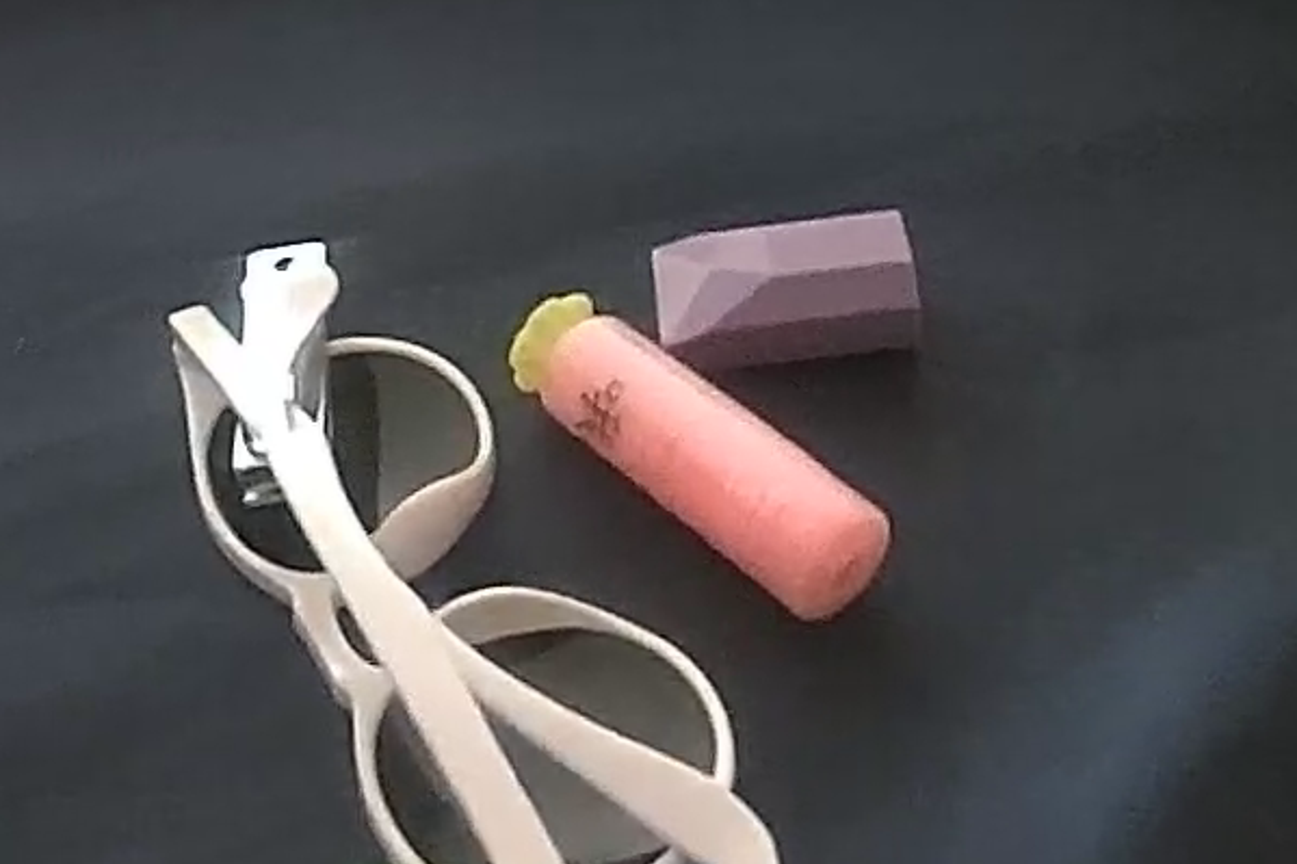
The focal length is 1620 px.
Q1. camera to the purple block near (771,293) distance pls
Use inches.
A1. 8.5 inches

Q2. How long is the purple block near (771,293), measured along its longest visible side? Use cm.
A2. 3.6 centimeters

